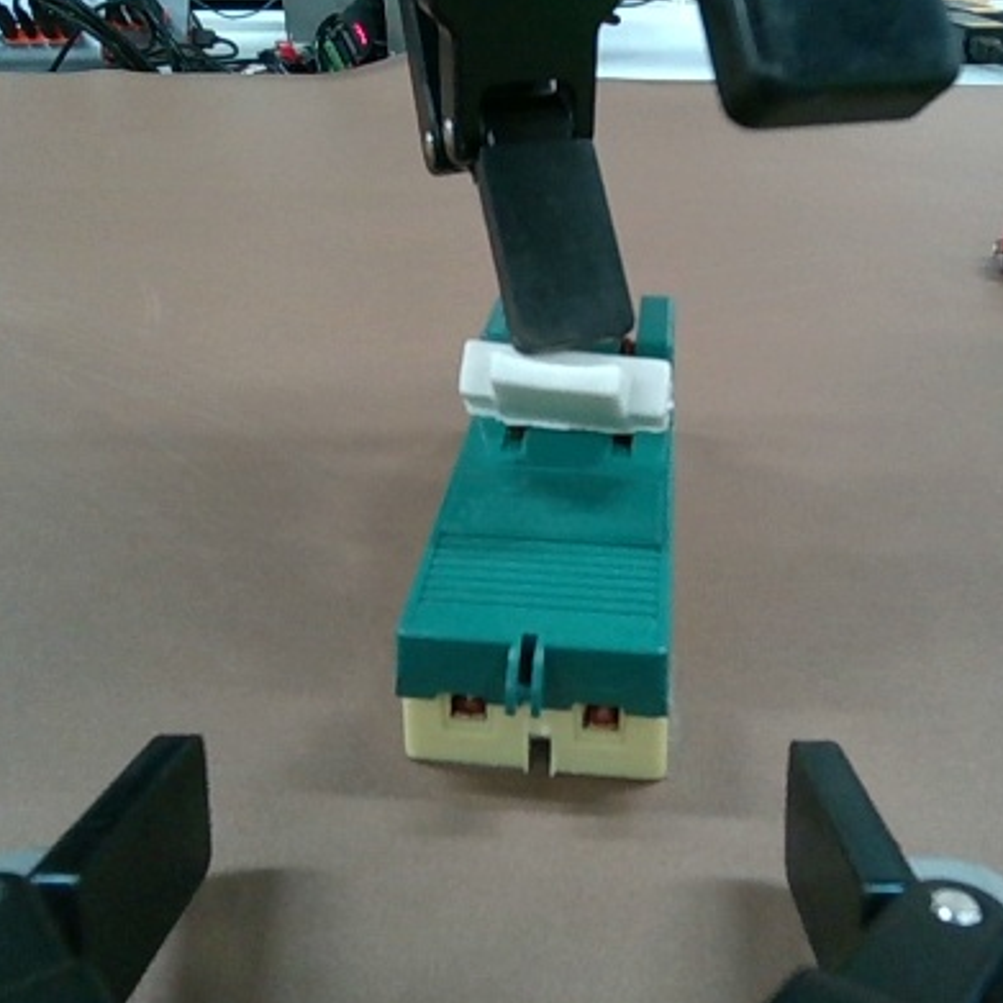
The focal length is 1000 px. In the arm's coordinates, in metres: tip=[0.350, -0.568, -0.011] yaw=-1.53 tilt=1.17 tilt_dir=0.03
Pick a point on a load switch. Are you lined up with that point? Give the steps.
Load switch: pixel (539, 563)
Where the gripper would land if it went straight down: (497, 797)
Offset right in the image: about 0.008 m
Offset up in the image: about 0.022 m
Image right, in the arm's axes = (cos(yaw), sin(yaw)) = (cos(-1.53), sin(-1.53)) = (0.041, -0.999)
Image up, in the arm's axes = (-sin(yaw), cos(yaw)) = (0.999, 0.041)
Move = offset right * image right + offset up * image up = 0.008 * (0.041, -0.999) + 0.022 * (0.999, 0.041) = (0.022, -0.007) m
New position = tip + move = (0.350, -0.568) + (0.022, -0.007) = (0.372, -0.575) m
Length of the move = sqrt(0.022^2 + (-0.007)^2) = 0.023 m
Lined up (within 0.02 m)? 0.023 >= 0.02, so no
